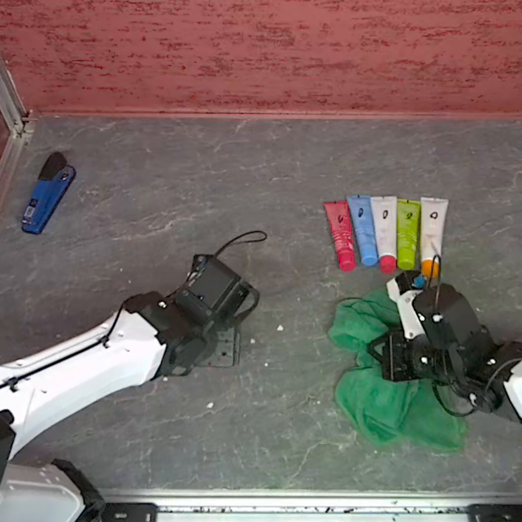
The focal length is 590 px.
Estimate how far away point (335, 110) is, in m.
1.26
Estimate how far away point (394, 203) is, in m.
1.09
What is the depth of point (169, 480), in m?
0.80
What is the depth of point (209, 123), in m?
1.23
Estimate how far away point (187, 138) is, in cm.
120.1
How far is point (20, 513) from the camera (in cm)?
54.9
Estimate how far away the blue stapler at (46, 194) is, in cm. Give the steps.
Edges: (28, 233), (65, 156)
Actual span ≈ 15.9 cm
Apparent span = √((65 - 28)² + (233 - 156)²) = 85 px
Depth = focal length · actual span / apparent span = 590 · 15.9 / 85 = 110.4 cm
